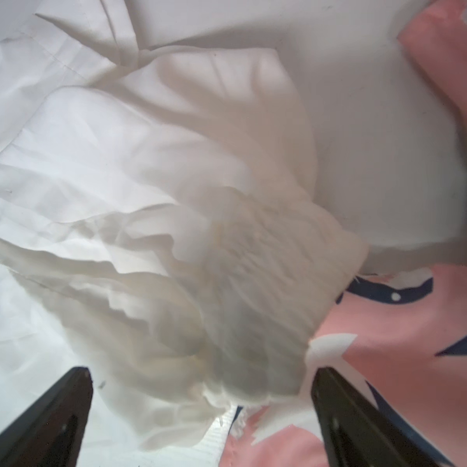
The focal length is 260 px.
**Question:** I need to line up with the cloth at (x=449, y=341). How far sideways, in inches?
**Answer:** right 4.9 in

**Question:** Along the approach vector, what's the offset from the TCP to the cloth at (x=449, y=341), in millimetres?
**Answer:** about 33 mm

